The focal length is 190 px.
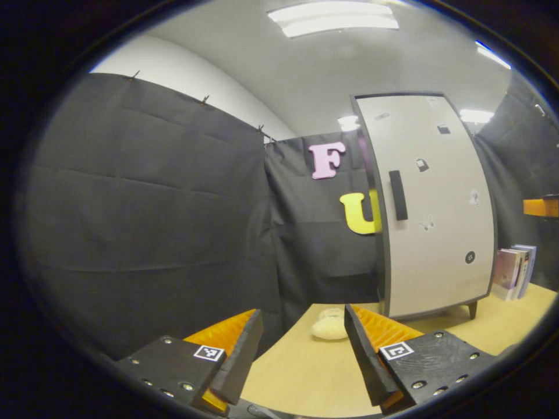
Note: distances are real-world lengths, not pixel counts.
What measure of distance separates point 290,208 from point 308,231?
0.237 meters

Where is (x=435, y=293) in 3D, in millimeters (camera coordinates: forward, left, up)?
(363, -471, -295)

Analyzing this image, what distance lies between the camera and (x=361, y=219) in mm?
1231

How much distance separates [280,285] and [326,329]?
0.770 meters

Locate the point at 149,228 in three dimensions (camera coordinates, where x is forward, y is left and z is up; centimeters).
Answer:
(67.6, 57.8, -8.9)

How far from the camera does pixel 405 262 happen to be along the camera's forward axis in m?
0.426

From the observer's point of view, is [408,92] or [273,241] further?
[273,241]

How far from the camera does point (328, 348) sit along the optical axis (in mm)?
498

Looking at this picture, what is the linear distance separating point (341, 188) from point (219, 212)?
895mm

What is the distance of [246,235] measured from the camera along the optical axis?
1.194 meters

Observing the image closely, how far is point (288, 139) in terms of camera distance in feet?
5.220

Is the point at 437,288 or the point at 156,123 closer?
the point at 437,288

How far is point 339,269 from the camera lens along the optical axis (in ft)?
3.870

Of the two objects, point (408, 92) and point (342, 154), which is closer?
point (408, 92)

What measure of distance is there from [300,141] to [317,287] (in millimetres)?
1373

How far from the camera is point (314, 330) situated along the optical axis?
0.582 metres

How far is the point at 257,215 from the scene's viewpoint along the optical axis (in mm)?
1331
